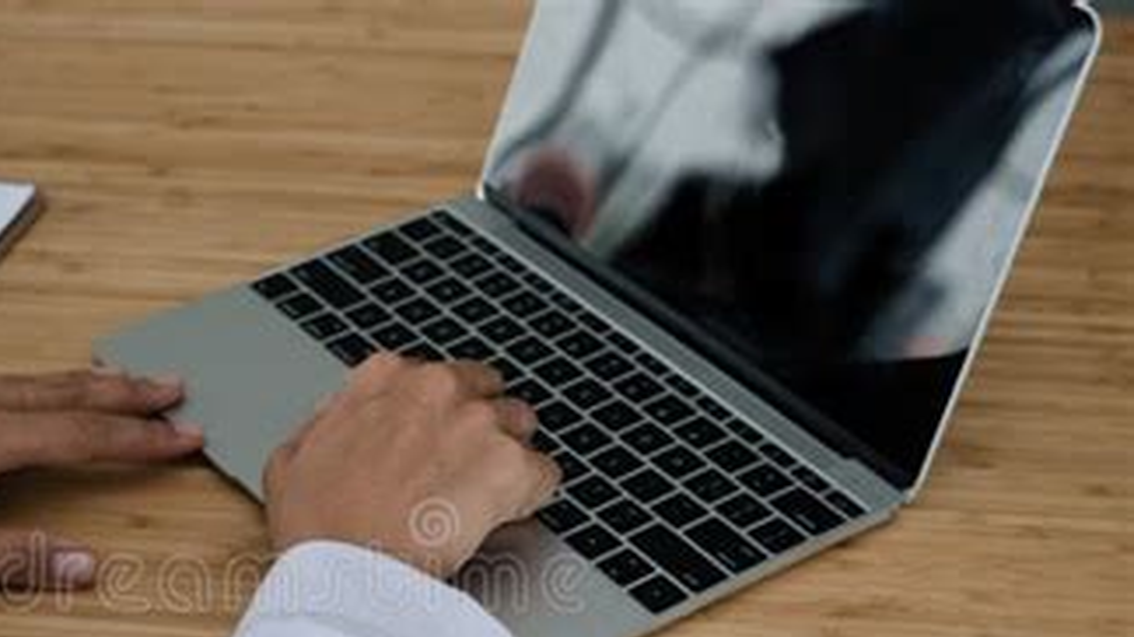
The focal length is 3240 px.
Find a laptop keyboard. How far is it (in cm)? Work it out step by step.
Location: (582, 400)
Edges: (330, 253), (792, 547)
Size in pixels = sqrt((792 - 330)^2 + (547 - 253)^2) = 548 px
Real size: about 23.7 cm
Distance from the camera = focal length * real size / size in pixels = 3240 * 23.7 / 548 = 140.1 cm
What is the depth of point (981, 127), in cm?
132.6
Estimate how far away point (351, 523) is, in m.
1.316
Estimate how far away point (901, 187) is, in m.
1.356
